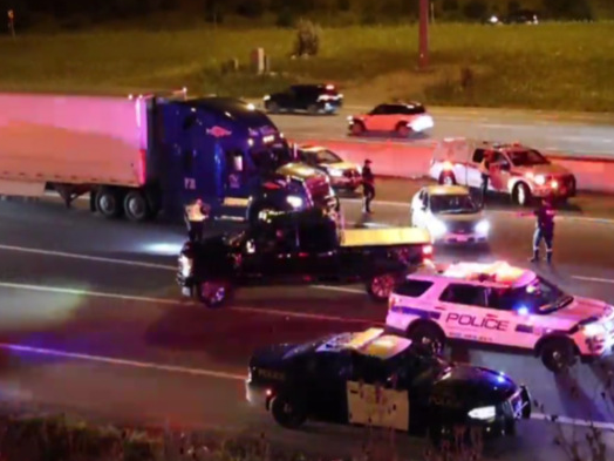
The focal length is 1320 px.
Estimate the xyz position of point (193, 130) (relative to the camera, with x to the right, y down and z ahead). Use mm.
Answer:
(-2690, -2372, 31561)

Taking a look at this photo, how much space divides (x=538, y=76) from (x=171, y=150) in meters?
36.4

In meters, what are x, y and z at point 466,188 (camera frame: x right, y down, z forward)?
(3.88, -1.02, 31.86)

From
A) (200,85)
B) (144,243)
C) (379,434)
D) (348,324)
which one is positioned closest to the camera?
(379,434)

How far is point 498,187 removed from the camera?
3361cm

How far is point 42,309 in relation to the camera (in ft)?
77.7

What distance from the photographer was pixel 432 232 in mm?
27937

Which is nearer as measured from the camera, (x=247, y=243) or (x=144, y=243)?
(x=247, y=243)

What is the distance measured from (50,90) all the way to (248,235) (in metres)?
11.8

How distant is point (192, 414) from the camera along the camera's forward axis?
17524mm

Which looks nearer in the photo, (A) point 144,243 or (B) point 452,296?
(B) point 452,296

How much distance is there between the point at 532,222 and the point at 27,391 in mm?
15743

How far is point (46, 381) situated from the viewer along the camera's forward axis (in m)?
19.2

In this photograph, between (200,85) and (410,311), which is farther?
(200,85)

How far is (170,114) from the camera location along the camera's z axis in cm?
3200

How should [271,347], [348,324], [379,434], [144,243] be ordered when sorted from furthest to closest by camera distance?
[144,243], [348,324], [271,347], [379,434]

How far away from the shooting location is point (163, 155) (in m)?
32.0

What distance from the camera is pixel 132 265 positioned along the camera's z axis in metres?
27.2

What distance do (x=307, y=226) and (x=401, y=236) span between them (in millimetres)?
1691

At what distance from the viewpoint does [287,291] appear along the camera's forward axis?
24.8m

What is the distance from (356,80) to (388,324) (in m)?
47.4

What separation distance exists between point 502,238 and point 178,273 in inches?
327

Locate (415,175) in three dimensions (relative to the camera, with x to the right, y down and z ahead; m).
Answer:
(3.12, -1.59, 37.87)
